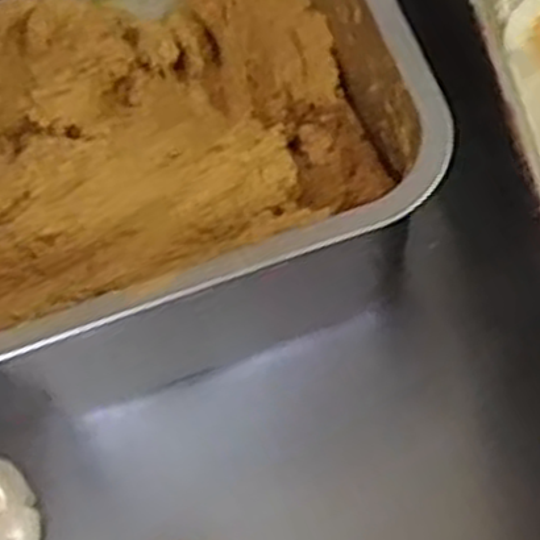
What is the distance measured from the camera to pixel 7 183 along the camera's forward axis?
49.2cm

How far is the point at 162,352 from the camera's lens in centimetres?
55.5

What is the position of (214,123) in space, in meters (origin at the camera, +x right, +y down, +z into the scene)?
(-0.032, -0.086, 0.584)

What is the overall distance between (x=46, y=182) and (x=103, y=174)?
0.027 m

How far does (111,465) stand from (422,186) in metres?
0.231

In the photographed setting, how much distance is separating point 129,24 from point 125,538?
0.323m

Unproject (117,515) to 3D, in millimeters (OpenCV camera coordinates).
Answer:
(-79, 128, 543)

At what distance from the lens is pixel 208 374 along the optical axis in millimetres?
562

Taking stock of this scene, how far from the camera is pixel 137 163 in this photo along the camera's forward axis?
0.517 m

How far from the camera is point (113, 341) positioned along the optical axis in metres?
0.551

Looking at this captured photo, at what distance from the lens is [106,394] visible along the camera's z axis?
1.810ft

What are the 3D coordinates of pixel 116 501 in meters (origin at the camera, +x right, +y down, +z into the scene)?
(-0.079, 0.121, 0.544)

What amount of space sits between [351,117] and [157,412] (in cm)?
20.0

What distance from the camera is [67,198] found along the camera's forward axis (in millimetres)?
507

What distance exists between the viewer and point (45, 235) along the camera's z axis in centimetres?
50.5

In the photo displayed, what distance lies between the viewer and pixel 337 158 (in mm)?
530
